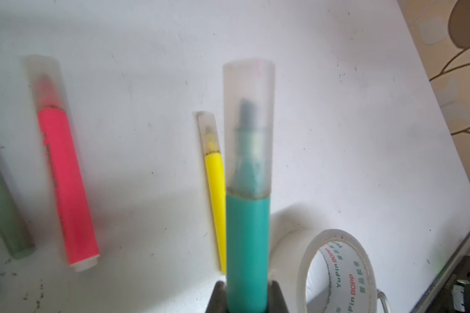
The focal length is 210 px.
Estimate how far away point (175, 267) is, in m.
0.157
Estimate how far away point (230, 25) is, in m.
0.237
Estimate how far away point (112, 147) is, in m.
0.155
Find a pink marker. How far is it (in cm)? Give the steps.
Pixel: (58, 141)
Endpoints: (42, 73), (86, 268)
Span in pixels = √((86 - 42)² + (268 - 73)²) = 200 px
Actual span ≈ 12.9 cm
Depth = focal length · actual span / span in pixels = 210 · 12.9 / 200 = 13.5 cm
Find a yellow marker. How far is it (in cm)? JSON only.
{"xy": [211, 148], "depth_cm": 18.6}
